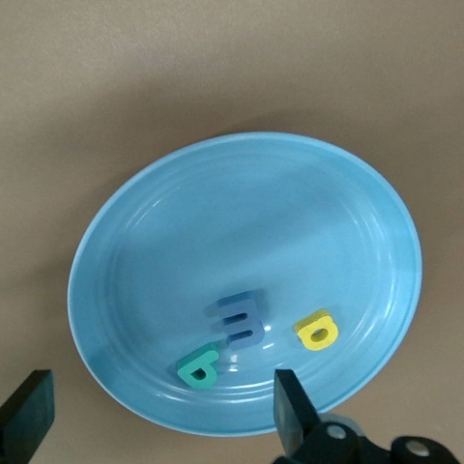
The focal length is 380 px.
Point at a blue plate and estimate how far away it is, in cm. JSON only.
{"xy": [280, 217], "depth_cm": 21.0}
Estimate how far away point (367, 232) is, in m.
0.21
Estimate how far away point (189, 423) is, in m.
0.24
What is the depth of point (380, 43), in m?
0.18
